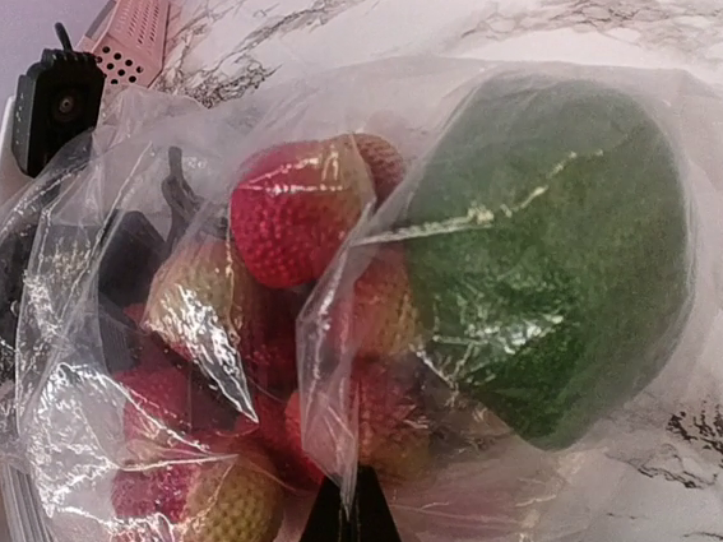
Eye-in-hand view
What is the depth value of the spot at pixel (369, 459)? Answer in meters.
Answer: around 0.10 m
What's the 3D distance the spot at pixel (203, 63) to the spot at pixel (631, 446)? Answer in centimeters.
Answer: around 41 cm
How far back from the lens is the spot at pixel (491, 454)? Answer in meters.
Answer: around 0.12 m
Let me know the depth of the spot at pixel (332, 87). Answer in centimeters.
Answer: around 22 cm
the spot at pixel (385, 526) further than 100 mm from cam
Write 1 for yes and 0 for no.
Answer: 0
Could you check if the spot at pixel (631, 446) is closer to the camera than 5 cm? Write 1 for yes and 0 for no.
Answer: 0
